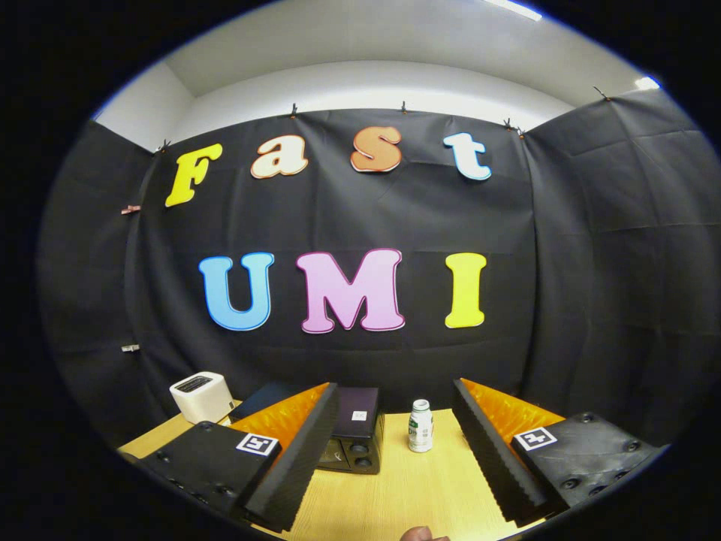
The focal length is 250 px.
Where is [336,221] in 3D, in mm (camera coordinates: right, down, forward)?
(-88, -201, 863)

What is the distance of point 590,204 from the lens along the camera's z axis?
2.049 ft

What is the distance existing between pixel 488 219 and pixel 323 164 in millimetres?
703

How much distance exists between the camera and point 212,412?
546 millimetres

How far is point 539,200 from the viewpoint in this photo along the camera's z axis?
86.3cm

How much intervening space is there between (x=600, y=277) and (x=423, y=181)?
82.6cm

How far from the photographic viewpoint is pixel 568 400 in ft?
1.91

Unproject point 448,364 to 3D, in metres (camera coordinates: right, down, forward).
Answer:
(0.324, 0.406, 0.823)

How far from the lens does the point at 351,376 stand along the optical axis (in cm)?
82.0

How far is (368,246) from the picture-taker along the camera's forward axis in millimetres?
859

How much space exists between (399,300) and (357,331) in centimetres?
19.1

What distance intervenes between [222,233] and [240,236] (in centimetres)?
8.8

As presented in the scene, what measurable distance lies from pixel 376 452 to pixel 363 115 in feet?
4.36

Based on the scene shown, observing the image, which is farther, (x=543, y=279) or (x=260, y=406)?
(x=543, y=279)

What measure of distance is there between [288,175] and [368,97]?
638 mm

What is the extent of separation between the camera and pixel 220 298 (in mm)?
837

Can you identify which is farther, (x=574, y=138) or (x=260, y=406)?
(x=574, y=138)

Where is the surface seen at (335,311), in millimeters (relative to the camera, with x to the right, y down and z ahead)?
(-89, 161, 838)

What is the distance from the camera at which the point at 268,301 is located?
84.1 cm

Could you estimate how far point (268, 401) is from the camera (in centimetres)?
48.8
